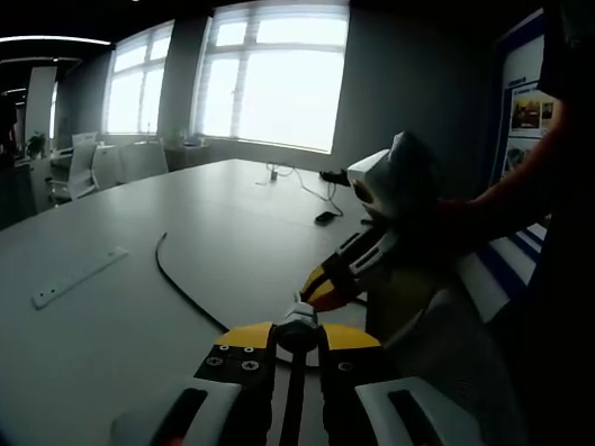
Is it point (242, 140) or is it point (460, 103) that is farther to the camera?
point (242, 140)

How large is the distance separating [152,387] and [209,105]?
3.074 metres

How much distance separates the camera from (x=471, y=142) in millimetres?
1703

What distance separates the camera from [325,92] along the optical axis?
7.060ft

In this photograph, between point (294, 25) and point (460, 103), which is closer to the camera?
point (460, 103)

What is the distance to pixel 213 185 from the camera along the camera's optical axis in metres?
1.164

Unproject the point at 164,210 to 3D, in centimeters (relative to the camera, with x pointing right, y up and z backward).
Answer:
(-48.3, 4.3, -77.1)

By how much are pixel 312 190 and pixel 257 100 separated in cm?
168.5

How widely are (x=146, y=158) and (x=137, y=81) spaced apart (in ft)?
8.930

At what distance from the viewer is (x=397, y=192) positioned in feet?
0.617

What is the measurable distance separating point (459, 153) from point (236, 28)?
114.94 inches

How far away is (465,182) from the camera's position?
1.852 metres

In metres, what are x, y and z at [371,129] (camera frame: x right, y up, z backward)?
(0.696, 0.870, -2.028)

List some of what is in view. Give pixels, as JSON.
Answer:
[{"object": "cable gland", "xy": [298, 329]}]

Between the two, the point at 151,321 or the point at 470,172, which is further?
the point at 470,172

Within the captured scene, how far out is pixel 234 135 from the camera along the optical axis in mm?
2605

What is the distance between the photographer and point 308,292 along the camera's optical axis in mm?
252

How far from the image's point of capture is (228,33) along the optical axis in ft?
7.255
